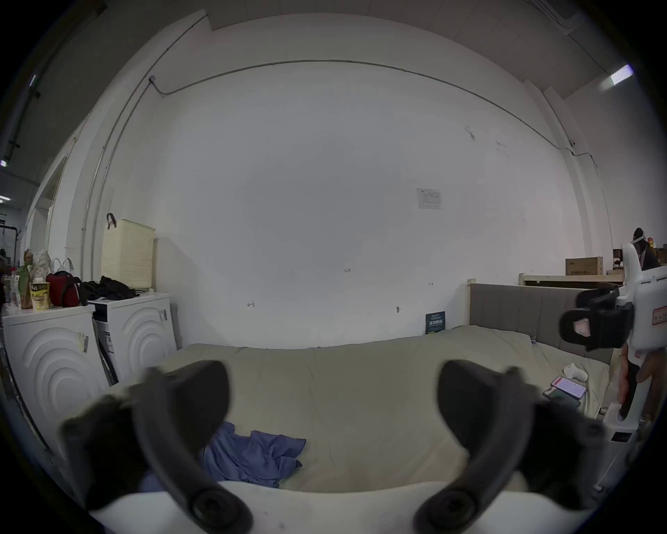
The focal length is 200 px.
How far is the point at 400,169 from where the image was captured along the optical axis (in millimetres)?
1336

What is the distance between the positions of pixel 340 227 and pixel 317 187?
1.069ft

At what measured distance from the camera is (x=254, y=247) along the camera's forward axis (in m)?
1.227

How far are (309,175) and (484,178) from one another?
1.622 m

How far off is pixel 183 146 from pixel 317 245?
1.547 m

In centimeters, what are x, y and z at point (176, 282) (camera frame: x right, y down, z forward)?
(-117.3, 11.2, 116.7)

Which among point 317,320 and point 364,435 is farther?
point 317,320

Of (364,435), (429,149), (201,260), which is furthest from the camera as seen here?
(429,149)

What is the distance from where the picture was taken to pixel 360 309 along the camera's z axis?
126.3 centimetres

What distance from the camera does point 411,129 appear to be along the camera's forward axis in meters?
1.365

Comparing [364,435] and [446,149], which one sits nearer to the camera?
[364,435]

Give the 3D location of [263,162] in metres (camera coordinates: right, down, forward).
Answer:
(-0.515, -0.770, 1.253)

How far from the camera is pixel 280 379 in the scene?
0.731 meters

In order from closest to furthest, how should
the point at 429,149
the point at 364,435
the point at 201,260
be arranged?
the point at 364,435 < the point at 201,260 < the point at 429,149

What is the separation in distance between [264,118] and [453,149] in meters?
1.689

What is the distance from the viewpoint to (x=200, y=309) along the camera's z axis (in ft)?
3.863

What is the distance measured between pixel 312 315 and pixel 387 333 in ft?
1.720

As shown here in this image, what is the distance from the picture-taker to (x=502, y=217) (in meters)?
1.402

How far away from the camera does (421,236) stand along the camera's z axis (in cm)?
132.5

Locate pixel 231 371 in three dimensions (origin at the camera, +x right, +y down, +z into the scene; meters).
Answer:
(-0.475, 0.483, 0.755)

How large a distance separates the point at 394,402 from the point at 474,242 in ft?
4.653

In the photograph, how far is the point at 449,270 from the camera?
1.332m
